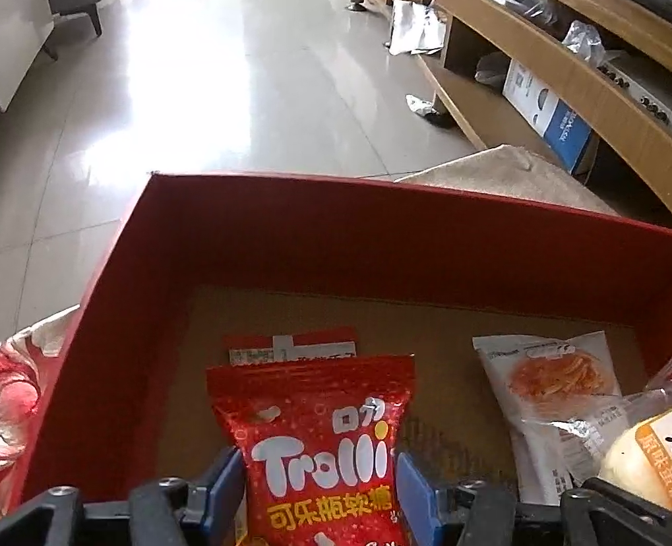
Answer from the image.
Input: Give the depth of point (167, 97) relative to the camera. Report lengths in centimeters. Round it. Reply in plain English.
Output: Looks like 101 cm.
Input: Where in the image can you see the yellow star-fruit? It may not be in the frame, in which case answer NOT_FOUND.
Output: NOT_FOUND
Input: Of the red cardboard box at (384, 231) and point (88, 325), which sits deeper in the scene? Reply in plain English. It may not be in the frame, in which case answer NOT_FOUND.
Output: The red cardboard box at (384, 231).
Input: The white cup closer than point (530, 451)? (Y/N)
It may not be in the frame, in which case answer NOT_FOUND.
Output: NOT_FOUND
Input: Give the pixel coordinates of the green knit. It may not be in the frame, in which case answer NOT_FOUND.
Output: NOT_FOUND
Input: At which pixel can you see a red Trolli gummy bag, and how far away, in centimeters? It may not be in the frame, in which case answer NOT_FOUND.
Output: (324, 468), 15 cm
